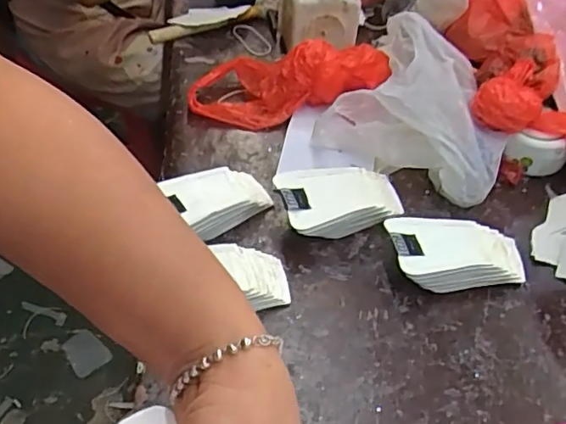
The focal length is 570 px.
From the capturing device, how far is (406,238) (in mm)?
633

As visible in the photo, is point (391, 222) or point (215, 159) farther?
point (215, 159)

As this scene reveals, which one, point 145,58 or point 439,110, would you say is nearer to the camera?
point 439,110

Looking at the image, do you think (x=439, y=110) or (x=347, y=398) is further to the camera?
(x=439, y=110)

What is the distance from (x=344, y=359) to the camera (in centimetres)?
58.2

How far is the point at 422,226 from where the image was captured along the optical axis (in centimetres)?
65.5

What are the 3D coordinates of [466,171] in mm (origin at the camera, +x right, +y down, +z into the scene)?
(219, -48, 681)

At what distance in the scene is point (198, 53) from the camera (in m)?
0.968

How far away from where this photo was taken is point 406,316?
621 millimetres

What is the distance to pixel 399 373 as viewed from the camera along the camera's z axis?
57.5 cm

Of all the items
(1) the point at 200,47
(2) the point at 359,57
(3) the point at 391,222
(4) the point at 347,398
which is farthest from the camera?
(1) the point at 200,47

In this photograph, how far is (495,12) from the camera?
2.712 feet

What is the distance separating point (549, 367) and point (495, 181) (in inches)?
10.15

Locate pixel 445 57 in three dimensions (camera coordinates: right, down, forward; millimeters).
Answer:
(220, -209, 771)

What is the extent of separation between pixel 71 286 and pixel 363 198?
0.447m

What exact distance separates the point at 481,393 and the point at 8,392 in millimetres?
1141

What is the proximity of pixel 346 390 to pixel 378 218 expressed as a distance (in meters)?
0.214

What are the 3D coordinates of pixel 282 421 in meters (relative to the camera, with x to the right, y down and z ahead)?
(0.000, 0.087, 0.238)

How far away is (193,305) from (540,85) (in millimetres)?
638

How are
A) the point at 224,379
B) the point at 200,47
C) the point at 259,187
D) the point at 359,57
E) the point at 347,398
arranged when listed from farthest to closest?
the point at 200,47 → the point at 359,57 → the point at 259,187 → the point at 347,398 → the point at 224,379

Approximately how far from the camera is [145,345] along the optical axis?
270 millimetres

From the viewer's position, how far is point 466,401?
55.8 cm

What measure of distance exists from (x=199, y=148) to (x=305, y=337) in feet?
1.082
